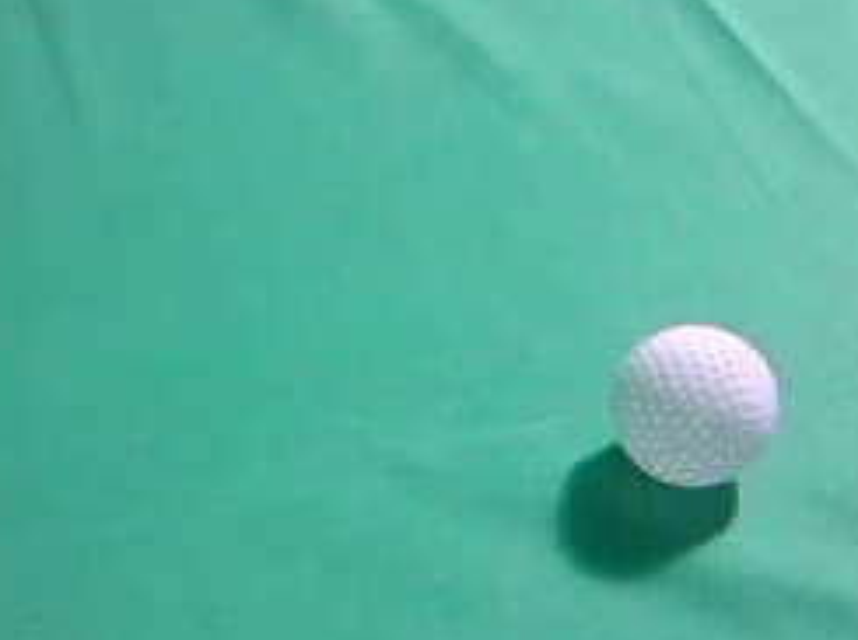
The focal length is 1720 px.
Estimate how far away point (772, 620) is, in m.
0.401
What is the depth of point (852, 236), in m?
0.503
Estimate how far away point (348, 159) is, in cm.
54.4
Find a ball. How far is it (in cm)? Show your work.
Position in the image: (695, 400)
Edges: (614, 407), (775, 407)
Size in pixels = 775 - 614 = 161 px
True size ≈ 3.8 cm
Depth = focal length · true size / size in pixels = 1720 · 3.8 / 161 = 40.6 cm
